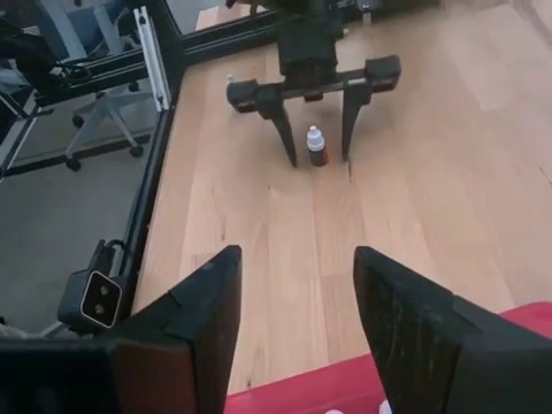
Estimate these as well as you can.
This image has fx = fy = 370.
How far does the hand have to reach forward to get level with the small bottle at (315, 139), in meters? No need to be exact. ~0.29 m
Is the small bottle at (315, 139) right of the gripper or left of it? right
